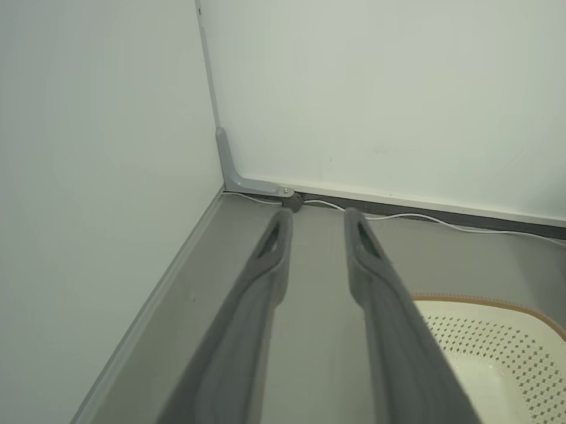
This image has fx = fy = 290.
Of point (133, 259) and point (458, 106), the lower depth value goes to point (133, 259).
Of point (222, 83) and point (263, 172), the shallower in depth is point (222, 83).
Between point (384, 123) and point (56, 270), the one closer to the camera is point (56, 270).
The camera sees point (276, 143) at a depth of 710 mm.
